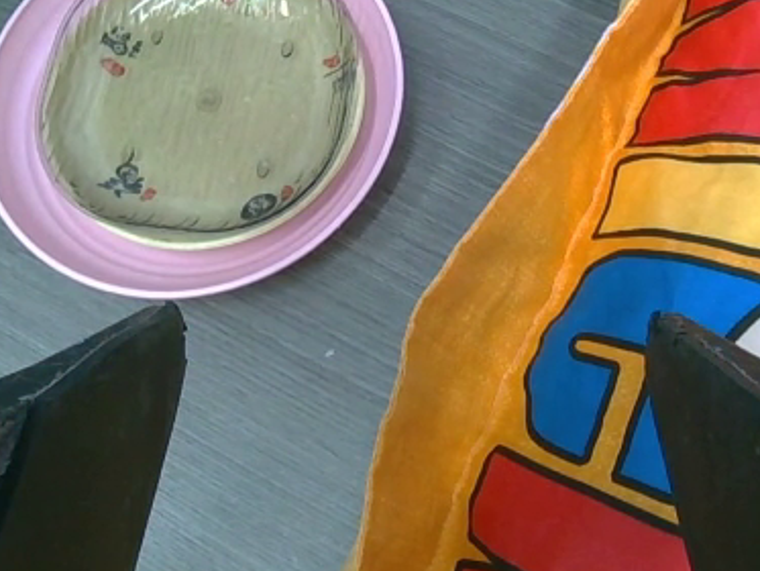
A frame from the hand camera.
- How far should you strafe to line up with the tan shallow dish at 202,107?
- left by 105 mm
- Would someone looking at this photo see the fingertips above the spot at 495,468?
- yes
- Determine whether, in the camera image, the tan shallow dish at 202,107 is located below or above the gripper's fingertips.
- above
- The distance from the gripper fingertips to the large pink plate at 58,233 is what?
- 257 mm
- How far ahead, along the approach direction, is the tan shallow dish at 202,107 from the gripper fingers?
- 209 mm
